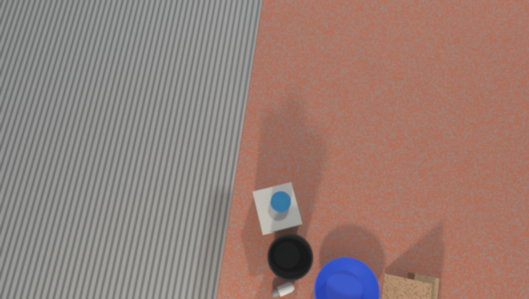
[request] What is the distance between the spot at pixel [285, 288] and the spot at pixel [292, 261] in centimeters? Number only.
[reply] 5.4
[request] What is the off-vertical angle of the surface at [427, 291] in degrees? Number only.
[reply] 51
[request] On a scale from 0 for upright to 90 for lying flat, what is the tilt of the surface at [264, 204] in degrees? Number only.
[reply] 90
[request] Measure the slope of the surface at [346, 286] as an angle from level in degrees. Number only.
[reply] 0
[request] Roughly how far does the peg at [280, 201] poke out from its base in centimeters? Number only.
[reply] 1.5
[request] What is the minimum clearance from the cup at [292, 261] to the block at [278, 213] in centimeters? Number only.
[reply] 1.2
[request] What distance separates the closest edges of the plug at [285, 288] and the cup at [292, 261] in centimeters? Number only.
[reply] 2.1
